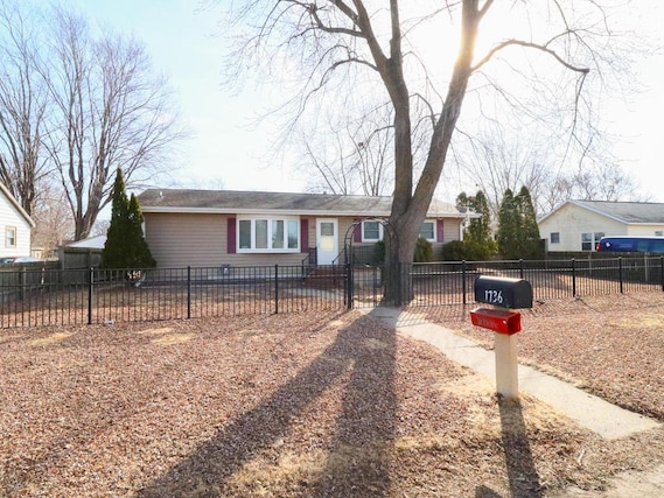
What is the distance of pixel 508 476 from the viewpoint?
99.2 inches

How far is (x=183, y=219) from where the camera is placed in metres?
14.8

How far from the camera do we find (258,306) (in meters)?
9.20

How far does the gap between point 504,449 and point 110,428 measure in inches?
121

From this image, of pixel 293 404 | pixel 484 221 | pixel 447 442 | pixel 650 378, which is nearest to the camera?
pixel 447 442

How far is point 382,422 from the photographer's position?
3.20 metres

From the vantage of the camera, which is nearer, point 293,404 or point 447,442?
point 447,442

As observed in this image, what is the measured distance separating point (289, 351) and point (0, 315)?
720 centimetres

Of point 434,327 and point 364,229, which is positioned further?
point 364,229

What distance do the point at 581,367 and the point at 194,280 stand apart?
1224cm

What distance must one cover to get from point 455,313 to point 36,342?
7.81 meters

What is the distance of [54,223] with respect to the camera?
39.1m

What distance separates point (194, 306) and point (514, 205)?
17.7 m

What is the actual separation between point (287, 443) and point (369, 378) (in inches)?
63.9

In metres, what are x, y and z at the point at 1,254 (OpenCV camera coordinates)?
(-16.72, 0.30, 18.72)

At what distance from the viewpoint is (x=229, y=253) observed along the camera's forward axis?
49.8 feet

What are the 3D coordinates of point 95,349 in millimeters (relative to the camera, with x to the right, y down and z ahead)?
(-3420, 1451, 5371)

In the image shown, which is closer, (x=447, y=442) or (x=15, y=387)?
(x=447, y=442)

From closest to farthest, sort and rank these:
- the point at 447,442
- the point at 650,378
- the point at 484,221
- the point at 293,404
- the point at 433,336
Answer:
the point at 447,442 → the point at 293,404 → the point at 650,378 → the point at 433,336 → the point at 484,221

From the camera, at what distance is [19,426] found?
302 centimetres

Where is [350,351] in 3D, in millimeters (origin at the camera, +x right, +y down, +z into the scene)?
(263, 1460, 5379)

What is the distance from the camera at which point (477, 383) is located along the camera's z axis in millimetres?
4172

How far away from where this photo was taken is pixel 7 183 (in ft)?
74.9
